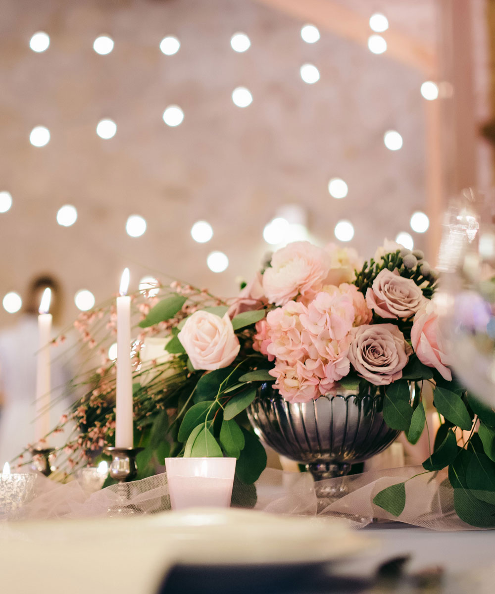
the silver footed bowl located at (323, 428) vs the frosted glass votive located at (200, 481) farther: the silver footed bowl
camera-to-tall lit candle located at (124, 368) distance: 1016mm
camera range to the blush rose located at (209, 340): 991mm
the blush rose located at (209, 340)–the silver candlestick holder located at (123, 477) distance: 184mm
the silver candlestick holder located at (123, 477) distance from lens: 987mm
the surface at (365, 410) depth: 1001mm
